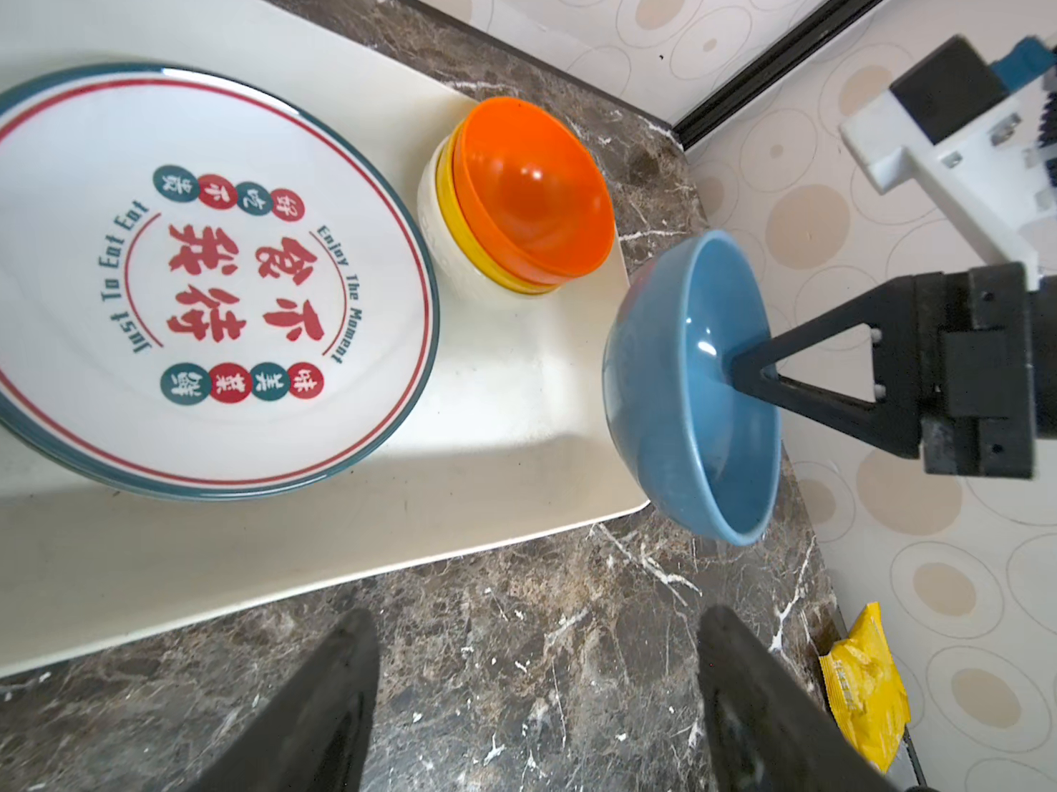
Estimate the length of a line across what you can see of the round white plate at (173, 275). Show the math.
True size ~ 19.2 cm
Edge pixels: (90, 475), (256, 89)
Size in the image = sqrt((256 - 90)**2 + (475 - 89)**2) = 420 px
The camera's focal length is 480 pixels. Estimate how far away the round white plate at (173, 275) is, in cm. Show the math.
Depth = focal length * true size / size in the image = 480 * 19.2 / 420 = 21.9 cm
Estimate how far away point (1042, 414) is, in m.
0.17
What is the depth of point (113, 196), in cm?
21.5
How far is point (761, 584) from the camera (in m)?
0.49
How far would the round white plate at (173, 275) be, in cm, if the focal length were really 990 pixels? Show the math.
Depth = focal length * true size / size in the image = 990 * 19.2 / 420 = 45.3 cm
